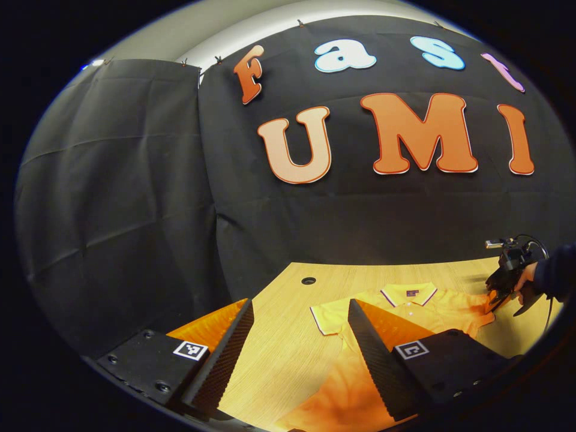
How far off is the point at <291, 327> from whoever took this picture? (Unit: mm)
427
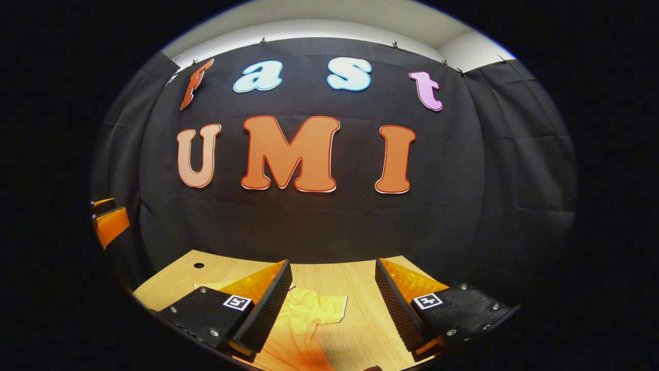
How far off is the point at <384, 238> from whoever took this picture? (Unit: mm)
664
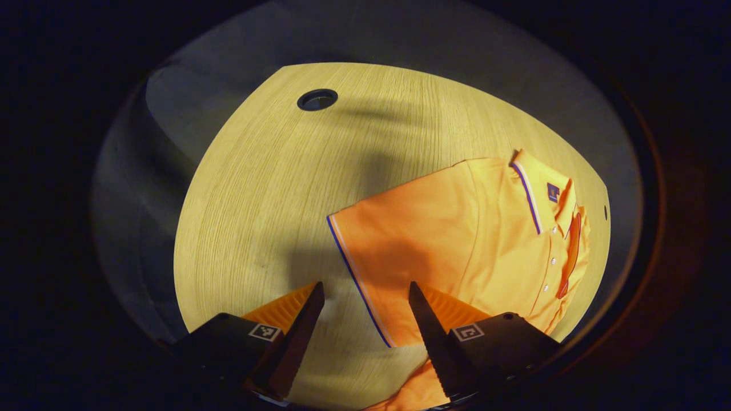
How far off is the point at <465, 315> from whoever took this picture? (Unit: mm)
83
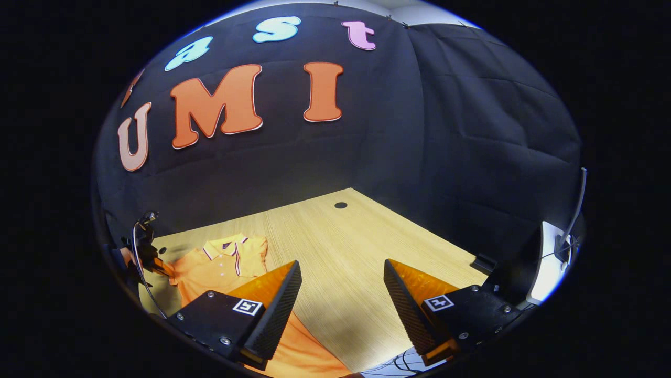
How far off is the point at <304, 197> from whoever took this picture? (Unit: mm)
730
